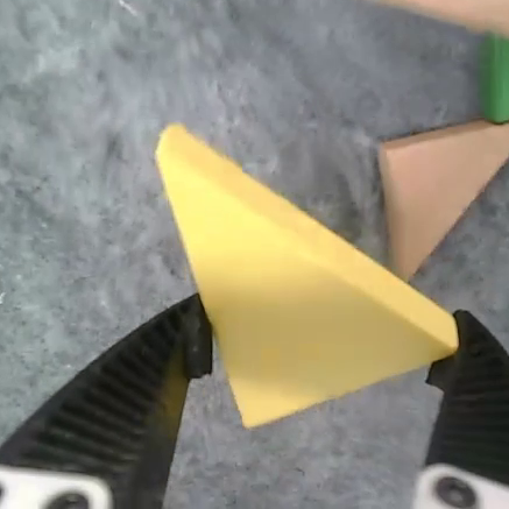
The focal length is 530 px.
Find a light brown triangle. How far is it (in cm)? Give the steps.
Pixel: (435, 171)
Edges: (398, 140), (472, 201)
Apparent size = √((472 − 398)² + (201 − 140)²) = 96 px
Actual size ≈ 2.2 cm
Depth = focal length × actual size / apparent size = 530 × 2.2 / 96 = 12.1 cm
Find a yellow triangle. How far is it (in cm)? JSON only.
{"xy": [313, 323], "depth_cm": 11.1}
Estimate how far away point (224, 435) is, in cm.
15.7
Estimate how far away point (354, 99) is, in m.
0.12
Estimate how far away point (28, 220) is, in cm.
13.2
